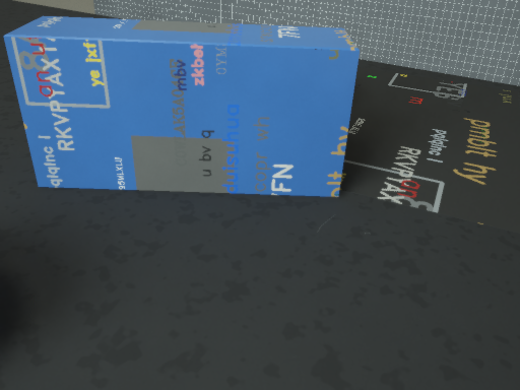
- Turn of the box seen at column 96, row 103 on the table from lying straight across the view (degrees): 0°
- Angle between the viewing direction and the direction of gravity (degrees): 59°
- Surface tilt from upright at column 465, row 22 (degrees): 0°
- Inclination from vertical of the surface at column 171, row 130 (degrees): 0°
